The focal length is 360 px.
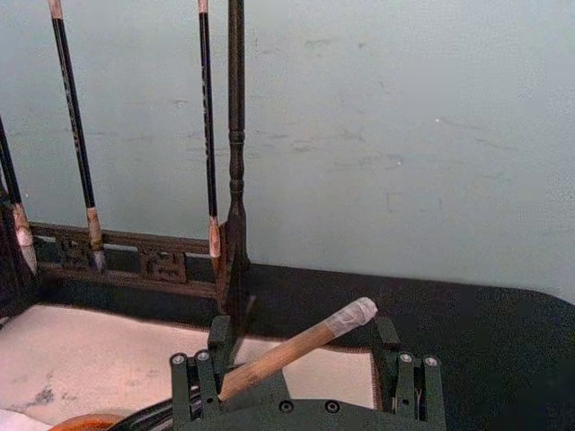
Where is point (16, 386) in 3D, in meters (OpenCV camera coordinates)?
(-0.231, 0.147, 0.301)

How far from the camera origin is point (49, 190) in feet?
1.748

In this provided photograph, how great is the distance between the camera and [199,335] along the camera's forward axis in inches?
14.12

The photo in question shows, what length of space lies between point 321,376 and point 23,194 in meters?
0.526

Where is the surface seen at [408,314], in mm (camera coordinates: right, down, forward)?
(138, 112, 398)

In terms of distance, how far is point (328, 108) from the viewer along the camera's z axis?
41.7 cm

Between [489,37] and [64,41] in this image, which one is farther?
[489,37]

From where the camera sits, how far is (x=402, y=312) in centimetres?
40.1

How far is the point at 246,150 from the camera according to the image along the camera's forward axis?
0.454 metres

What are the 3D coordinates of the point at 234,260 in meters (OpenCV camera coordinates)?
(-0.045, 0.040, 0.315)

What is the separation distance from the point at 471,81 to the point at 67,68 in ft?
1.272

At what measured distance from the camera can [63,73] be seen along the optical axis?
28.0 cm

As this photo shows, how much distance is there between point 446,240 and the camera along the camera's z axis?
449mm

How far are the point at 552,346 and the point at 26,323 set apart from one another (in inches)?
21.56

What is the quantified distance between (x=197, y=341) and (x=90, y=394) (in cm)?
9.8

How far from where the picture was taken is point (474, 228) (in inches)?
17.20

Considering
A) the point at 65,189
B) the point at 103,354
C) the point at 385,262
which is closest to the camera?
the point at 103,354

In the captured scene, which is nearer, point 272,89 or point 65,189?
point 272,89

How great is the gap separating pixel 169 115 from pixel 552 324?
1.681 ft

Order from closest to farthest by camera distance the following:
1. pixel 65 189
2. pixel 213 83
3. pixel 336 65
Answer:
pixel 336 65, pixel 213 83, pixel 65 189

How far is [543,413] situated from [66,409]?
384 millimetres

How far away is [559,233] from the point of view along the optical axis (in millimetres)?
420

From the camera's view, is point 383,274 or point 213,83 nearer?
point 213,83
